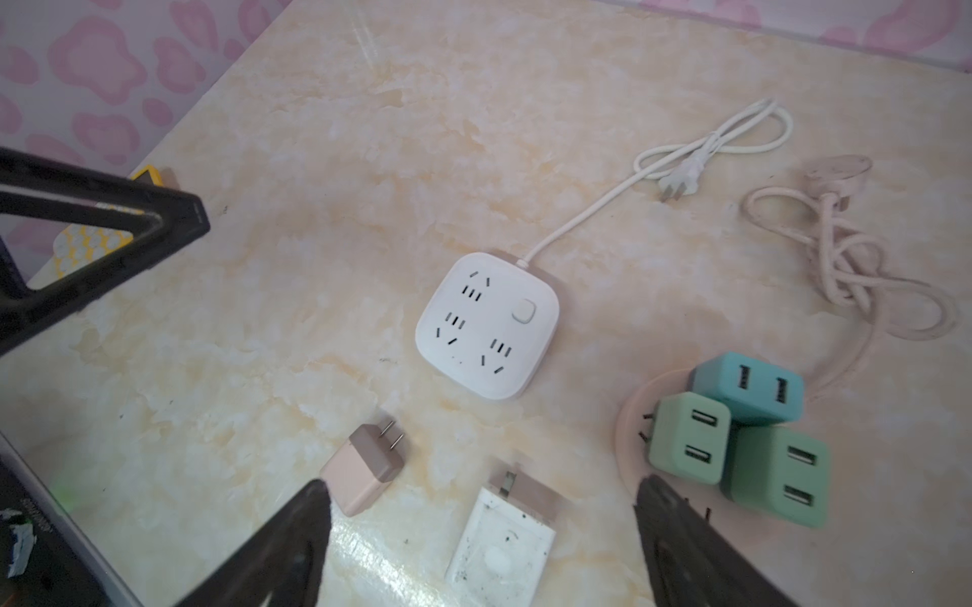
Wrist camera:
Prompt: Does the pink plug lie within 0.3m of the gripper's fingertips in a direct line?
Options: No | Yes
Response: Yes

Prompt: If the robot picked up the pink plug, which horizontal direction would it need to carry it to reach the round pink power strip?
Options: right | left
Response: right

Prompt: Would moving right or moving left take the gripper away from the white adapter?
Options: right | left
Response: left

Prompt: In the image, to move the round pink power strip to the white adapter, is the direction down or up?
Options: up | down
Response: down

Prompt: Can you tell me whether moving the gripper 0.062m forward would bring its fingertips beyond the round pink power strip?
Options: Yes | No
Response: No

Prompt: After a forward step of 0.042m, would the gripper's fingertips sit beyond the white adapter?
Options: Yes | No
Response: No

